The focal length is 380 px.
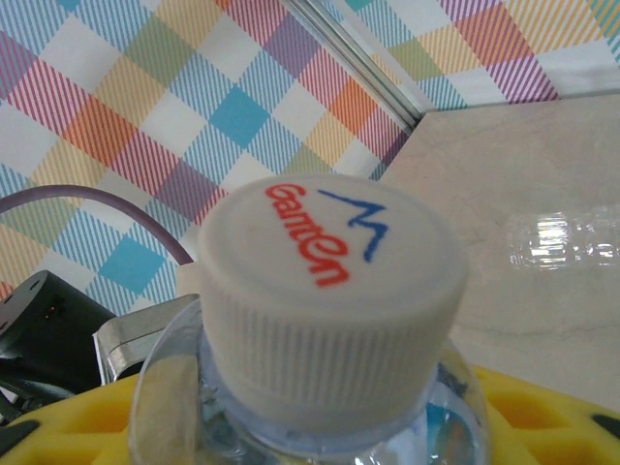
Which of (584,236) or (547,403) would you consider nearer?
(547,403)

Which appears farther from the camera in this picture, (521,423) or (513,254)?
(513,254)

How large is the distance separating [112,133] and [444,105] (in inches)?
24.34

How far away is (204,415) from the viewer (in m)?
0.064

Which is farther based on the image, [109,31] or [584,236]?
[109,31]

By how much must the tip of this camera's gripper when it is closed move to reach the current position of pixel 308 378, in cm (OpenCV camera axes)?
(-0.1, -1.5, -3.9)

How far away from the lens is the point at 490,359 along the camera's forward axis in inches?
15.95

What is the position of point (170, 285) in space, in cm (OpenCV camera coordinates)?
(-26.7, 10.1, 74.9)

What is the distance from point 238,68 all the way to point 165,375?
0.728m

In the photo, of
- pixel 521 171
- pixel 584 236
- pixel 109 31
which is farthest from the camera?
pixel 109 31

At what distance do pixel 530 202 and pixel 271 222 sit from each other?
50.5 cm

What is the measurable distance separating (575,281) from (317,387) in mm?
428

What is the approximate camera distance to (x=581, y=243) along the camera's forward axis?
400 millimetres

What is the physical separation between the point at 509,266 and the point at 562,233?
0.217ft

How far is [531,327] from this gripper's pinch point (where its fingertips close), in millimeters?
383

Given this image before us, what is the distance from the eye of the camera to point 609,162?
427 mm

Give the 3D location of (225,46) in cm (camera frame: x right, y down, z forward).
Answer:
(-14.6, -34.3, 69.1)

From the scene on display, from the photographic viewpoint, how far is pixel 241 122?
0.732 meters

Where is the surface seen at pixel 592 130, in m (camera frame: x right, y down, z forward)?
(0.356, -0.129, 0.468)

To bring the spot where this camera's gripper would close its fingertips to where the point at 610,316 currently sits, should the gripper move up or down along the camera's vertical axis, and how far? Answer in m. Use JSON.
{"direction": "down", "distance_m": 0.040}

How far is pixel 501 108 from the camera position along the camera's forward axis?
62.3 cm

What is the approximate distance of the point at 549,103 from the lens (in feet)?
1.796

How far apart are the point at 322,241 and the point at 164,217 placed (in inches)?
28.00

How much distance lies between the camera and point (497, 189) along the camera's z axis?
53.2 centimetres

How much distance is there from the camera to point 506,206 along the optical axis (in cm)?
50.4

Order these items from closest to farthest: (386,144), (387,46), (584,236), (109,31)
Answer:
(584,236) → (109,31) → (387,46) → (386,144)

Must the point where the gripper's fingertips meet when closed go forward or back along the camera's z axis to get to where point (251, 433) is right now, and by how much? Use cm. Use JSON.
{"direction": "back", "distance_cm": 3.2}
